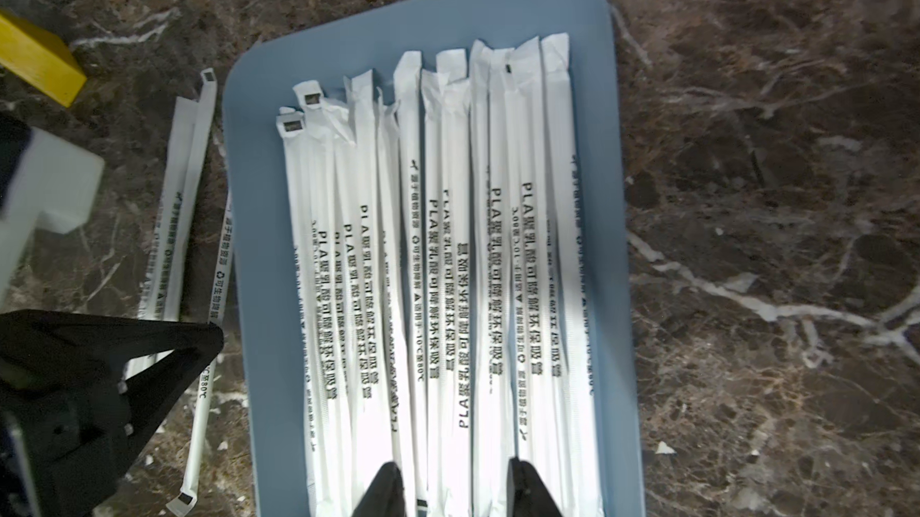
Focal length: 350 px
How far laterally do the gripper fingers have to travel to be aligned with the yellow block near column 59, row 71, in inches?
11.0 in to the left.
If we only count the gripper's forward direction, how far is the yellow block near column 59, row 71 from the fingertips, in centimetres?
21.5 cm.
